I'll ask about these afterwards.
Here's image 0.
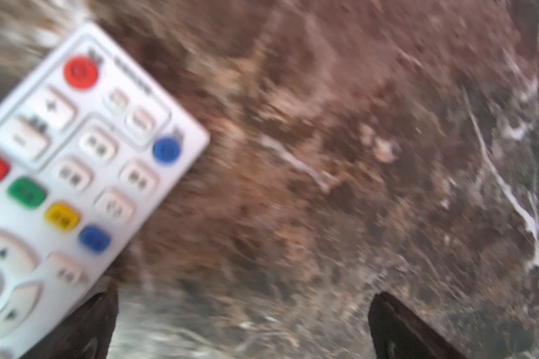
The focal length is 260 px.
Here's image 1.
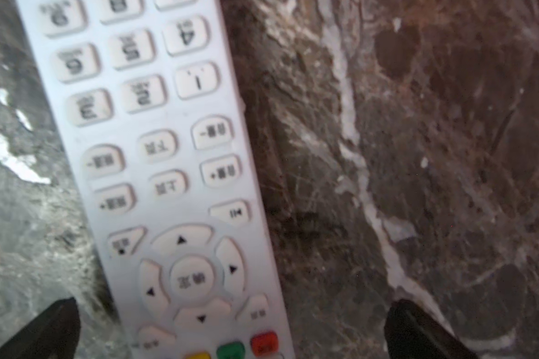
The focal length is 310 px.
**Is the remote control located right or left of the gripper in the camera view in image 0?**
left

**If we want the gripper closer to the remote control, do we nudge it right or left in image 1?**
left

